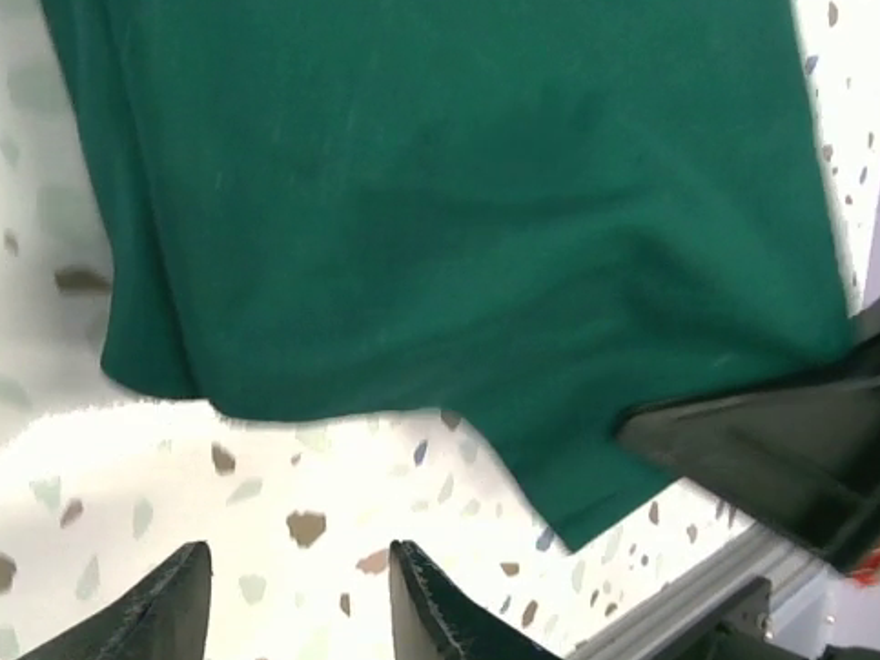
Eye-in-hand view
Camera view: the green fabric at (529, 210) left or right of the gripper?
Right.
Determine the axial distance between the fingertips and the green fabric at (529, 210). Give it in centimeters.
10.8 cm.
